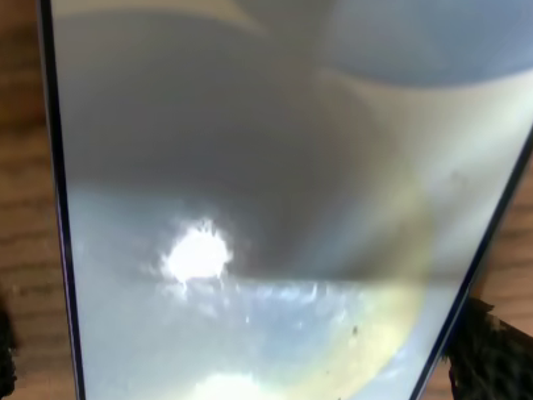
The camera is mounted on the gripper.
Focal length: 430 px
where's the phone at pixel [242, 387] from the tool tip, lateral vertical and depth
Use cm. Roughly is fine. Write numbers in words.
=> Right: one centimetre, then down: one centimetre, then back: one centimetre
